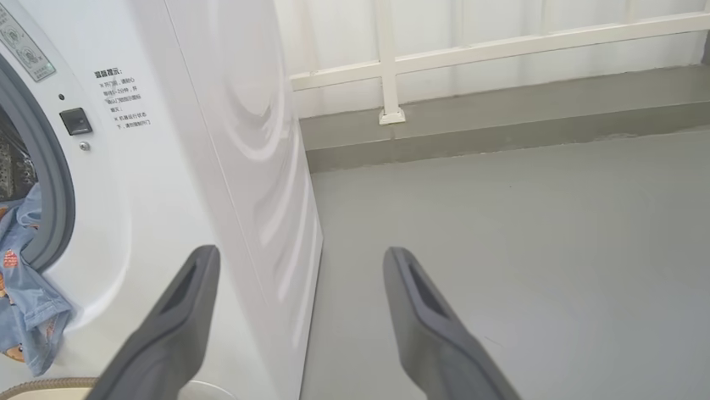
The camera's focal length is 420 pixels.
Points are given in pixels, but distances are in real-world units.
d(the spot at [179, 115], the spot at [60, 102]) ... 10.9 cm
the spot at [256, 347] depth (from camera) ... 44.6 cm
extra camera distance the spot at [678, 386] compared to the spot at [173, 250] ... 17.7 cm
the spot at [179, 115] camera depth ... 32.3 cm
Distance (the spot at [256, 347], the spot at [173, 250]) ... 15.2 cm
the spot at [229, 106] distance from the spot at [678, 386] ... 63.3 cm
the spot at [229, 106] distance from viewpoint ... 42.3 cm
